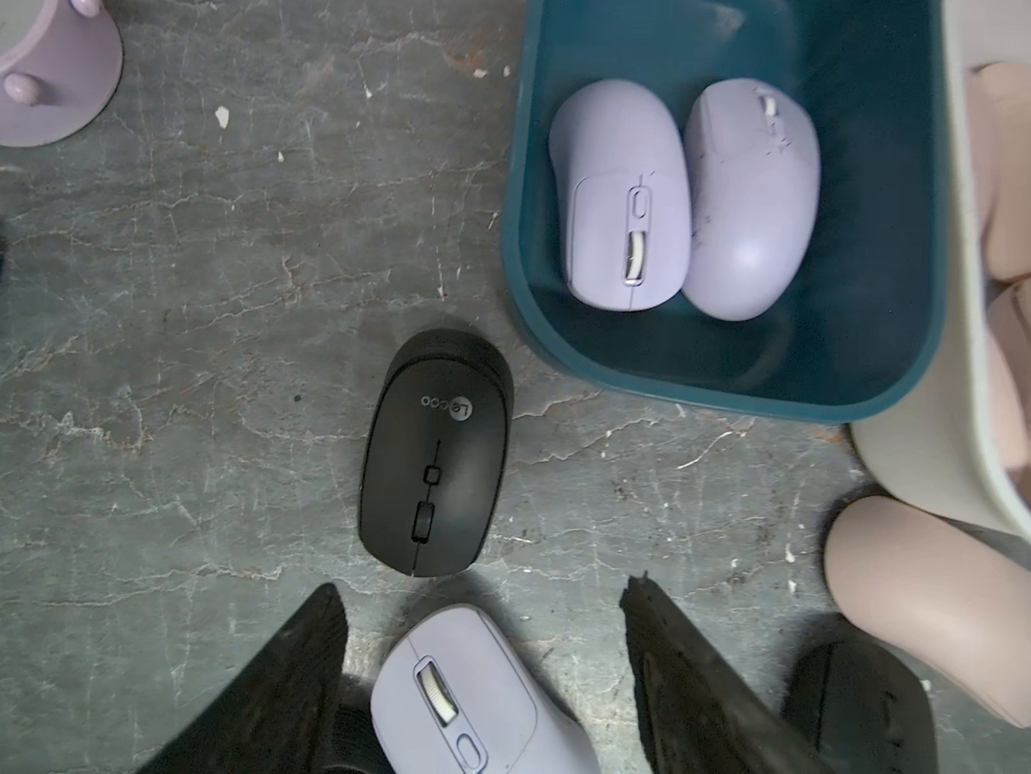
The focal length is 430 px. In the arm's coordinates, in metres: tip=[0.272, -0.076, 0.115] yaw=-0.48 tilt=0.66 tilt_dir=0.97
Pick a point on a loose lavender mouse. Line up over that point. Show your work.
Loose lavender mouse: pixel (473, 696)
Going straight down, the gripper lands at: (466, 541)
Offset right in the picture ≈ 0.002 m
Offset up in the picture ≈ -0.051 m
Picture right, in the arm's axes = (cos(yaw), sin(yaw)) = (cos(-0.48), sin(-0.48)) = (0.887, -0.462)
Picture up, in the arm's axes = (-sin(yaw), cos(yaw)) = (0.462, 0.887)
Move = offset right · picture right + offset up · picture up = 0.002 · (0.887, -0.462) + (-0.051) · (0.462, 0.887) = (-0.022, -0.046) m
New position = tip + move = (0.272, -0.076) + (-0.022, -0.046) = (0.250, -0.122) m
Distance to move = √((-0.022)² + (-0.046)²) = 0.051 m
Lined up before moving (within 0.02 m)? 0.051 ≥ 0.02, so no
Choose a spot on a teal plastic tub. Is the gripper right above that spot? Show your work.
Teal plastic tub: pixel (872, 201)
Going straight down, the gripper lands at: (466, 541)
Offset right in the picture ≈ 0.171 m
Offset up in the picture ≈ 0.132 m
Picture right, in the arm's axes = (cos(yaw), sin(yaw)) = (cos(-0.48), sin(-0.48)) = (0.887, -0.462)
Picture up, in the arm's axes = (-sin(yaw), cos(yaw)) = (0.462, 0.887)
Move = offset right · picture right + offset up · picture up = 0.171 · (0.887, -0.462) + 0.132 · (0.462, 0.887) = (0.213, 0.038) m
New position = tip + move = (0.272, -0.076) + (0.213, 0.038) = (0.485, -0.038) m
Distance to move = √(0.213² + 0.038²) = 0.216 m
Lined up (within 0.02 m)? 0.216 ≥ 0.02, so no
